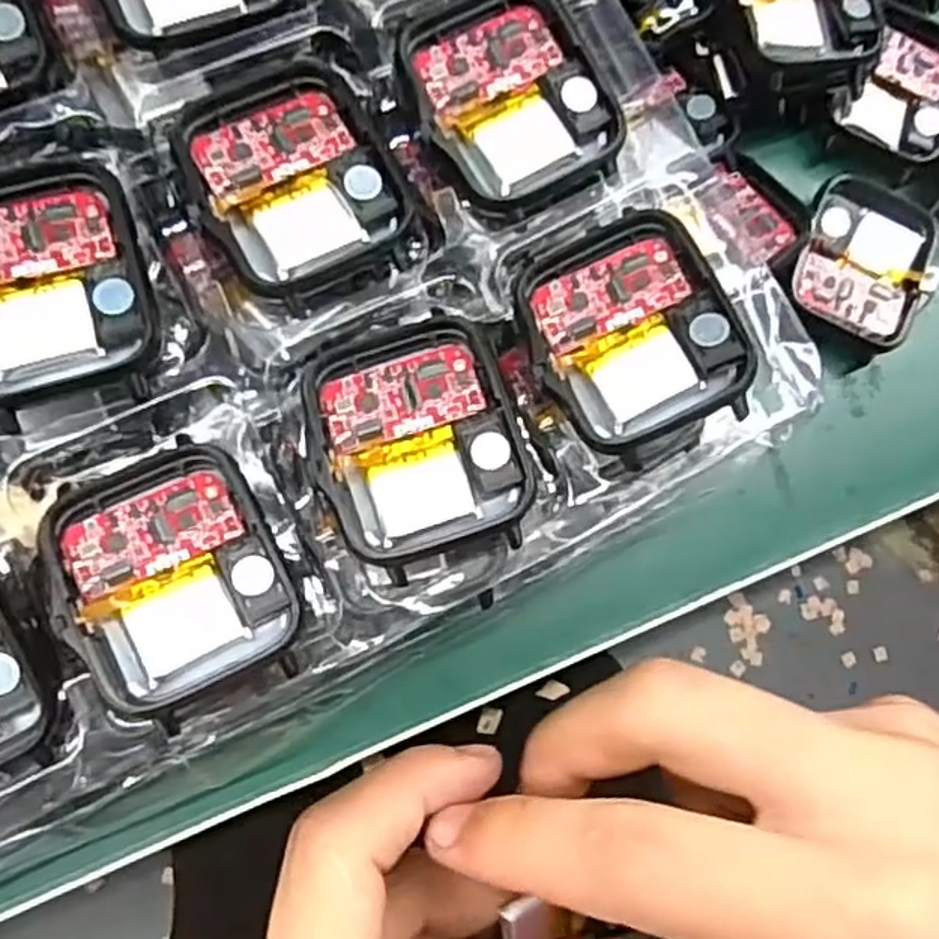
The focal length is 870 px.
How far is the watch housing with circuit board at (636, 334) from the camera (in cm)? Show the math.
Edge pixels: (583, 238), (682, 427)
Actual size ≈ 4.2 cm
Apparent size = √((682 - 583)² + (427 - 238)²) = 213 px
Distance = focal length × actual size / apparent size = 870 × 4.2 / 213 = 17.2 cm
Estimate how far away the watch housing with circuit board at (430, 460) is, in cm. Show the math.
Edge pixels: (359, 336), (437, 553)
Actual size ≈ 4.4 cm
Apparent size = √((437 - 359)² + (553 - 336)²) = 231 px
Distance = focal length × actual size / apparent size = 870 × 4.4 / 231 = 16.6 cm
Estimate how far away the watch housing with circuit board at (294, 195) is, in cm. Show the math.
Edge pixels: (242, 86), (347, 280)
Actual size ≈ 4.3 cm
Apparent size = √((347 - 242)² + (280 - 86)²) = 221 px
Distance = focal length × actual size / apparent size = 870 × 4.3 / 221 = 16.9 cm
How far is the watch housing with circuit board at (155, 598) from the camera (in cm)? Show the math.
Edge pixels: (114, 478), (213, 688)
Actual size ≈ 4.2 cm
Apparent size = √((213 - 114)² + (688 - 478)²) = 232 px
Distance = focal length × actual size / apparent size = 870 × 4.2 / 232 = 15.8 cm
